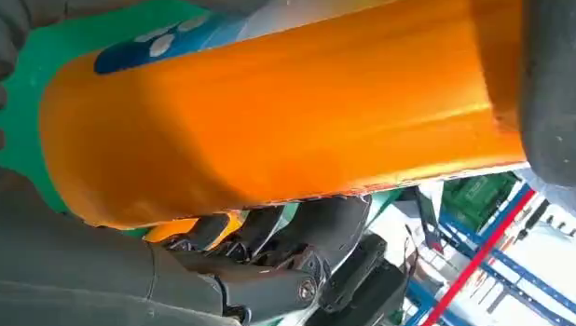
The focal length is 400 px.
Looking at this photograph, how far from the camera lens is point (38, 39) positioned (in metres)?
0.222

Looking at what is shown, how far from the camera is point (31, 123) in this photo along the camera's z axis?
0.247 m

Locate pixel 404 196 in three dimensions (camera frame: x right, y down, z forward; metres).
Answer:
(0.249, 0.071, 0.870)

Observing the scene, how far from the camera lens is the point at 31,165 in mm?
261

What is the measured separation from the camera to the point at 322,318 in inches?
36.56

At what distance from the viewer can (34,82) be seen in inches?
9.22

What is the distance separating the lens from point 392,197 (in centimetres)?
82.2

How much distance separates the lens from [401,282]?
3.050 feet

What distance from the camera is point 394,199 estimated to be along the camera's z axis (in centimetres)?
87.2

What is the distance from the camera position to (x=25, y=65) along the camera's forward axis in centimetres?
22.5
